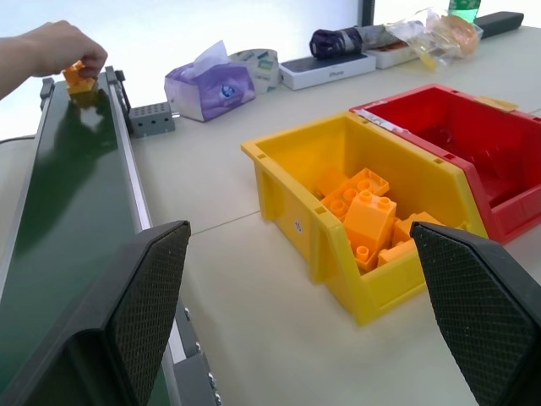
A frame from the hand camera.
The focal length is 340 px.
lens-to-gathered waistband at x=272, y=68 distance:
can't see any gathered waistband
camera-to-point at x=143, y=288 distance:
0.069m
